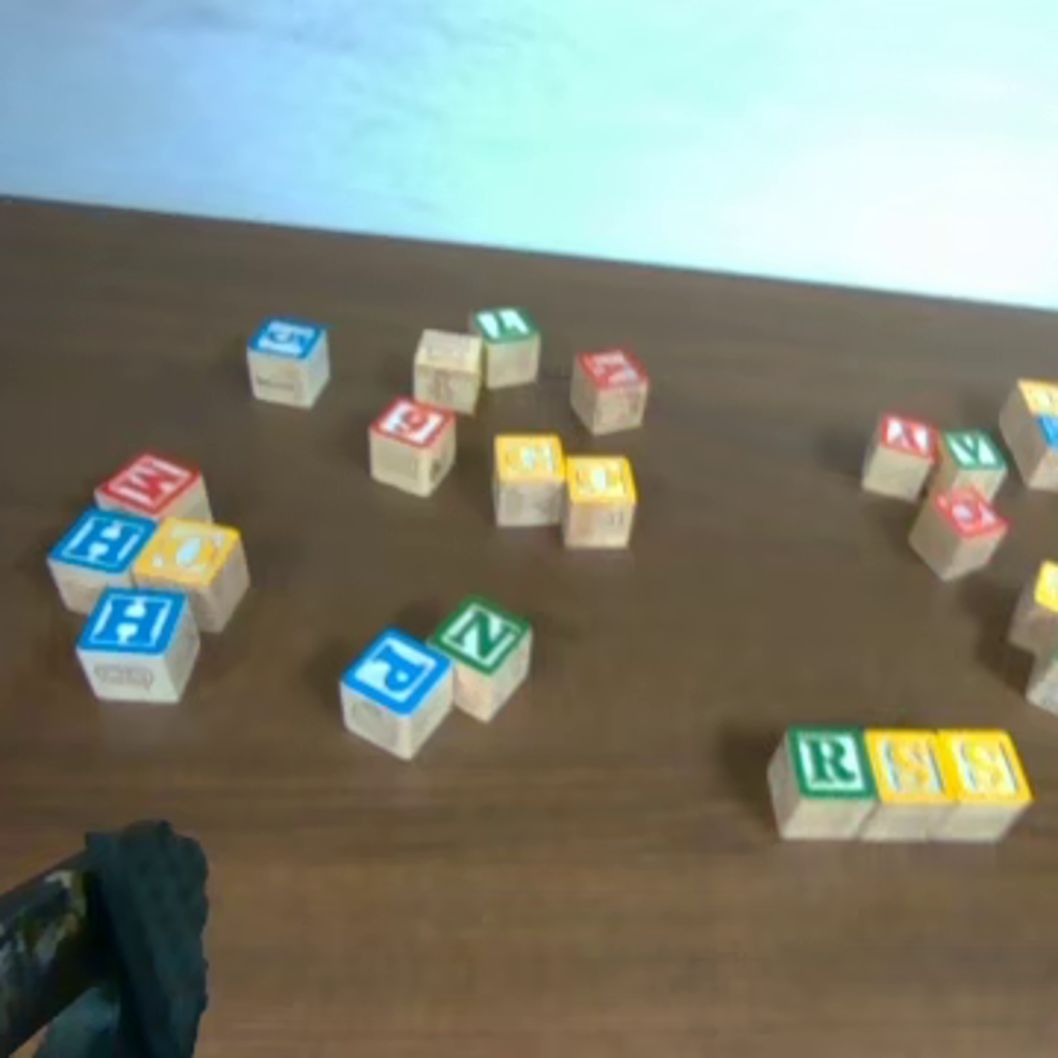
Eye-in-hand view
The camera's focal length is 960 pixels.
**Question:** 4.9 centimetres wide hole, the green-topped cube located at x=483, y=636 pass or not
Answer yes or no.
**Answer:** yes

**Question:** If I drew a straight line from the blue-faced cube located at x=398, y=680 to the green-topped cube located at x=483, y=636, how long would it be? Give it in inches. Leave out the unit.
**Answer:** 1.4

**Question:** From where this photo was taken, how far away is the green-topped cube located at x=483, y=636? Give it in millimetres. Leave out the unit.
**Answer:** 367

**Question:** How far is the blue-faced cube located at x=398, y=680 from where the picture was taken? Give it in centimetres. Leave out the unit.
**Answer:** 34.6

